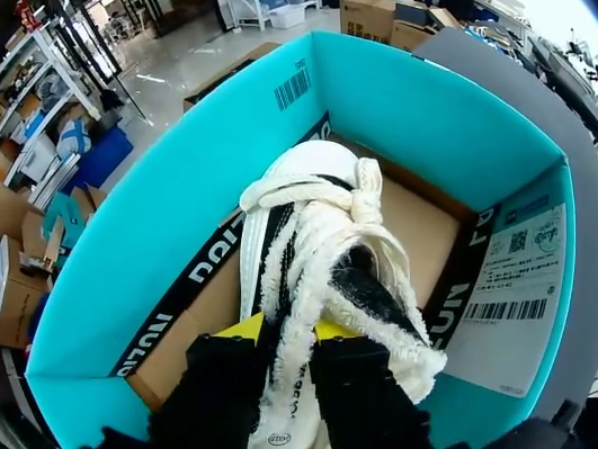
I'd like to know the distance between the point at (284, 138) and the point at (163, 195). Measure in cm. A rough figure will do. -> It comes to 10 centimeters.
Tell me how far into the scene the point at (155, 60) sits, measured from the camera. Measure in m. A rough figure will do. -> I'd say 2.24 meters.
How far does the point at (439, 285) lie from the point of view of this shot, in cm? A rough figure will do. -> 19 centimeters.
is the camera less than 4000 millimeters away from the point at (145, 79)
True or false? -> true
